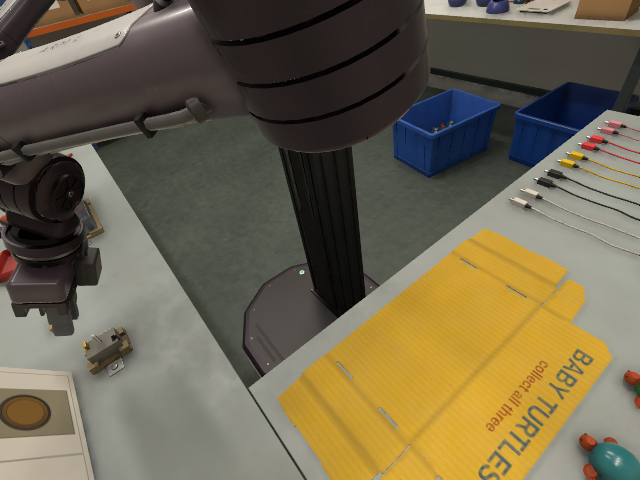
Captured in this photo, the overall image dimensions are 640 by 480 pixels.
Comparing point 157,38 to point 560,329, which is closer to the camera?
point 157,38

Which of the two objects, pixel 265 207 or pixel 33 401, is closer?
pixel 33 401

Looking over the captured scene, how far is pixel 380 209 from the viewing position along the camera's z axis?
6.425 feet

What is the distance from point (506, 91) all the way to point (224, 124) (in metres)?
2.332

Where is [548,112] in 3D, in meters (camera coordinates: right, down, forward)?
(1.406, -0.784, 2.129)

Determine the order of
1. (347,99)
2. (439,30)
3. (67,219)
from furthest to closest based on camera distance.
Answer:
(439,30) → (67,219) → (347,99)

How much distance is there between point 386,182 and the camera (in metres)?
2.138

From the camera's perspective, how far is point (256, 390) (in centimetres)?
47.0

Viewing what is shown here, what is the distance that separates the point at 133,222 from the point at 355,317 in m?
0.581

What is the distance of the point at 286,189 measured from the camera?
2.240m

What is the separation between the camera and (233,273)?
69.29 inches

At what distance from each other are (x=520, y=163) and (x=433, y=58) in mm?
1409

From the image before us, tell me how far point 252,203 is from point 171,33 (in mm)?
2067

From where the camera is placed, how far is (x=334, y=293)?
1.109m

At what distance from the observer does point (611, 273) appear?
1.715 ft

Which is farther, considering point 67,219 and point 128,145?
point 128,145

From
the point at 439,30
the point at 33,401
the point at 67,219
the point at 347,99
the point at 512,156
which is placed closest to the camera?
the point at 347,99

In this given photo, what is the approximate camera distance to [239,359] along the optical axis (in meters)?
1.403

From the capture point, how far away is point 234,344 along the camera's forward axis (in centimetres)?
145.7

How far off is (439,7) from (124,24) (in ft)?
7.940

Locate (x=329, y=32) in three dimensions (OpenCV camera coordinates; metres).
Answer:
(0.003, -0.072, 0.120)

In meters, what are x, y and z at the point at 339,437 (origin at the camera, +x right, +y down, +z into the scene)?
(0.023, 0.235, 0.412)

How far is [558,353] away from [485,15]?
1.964 meters
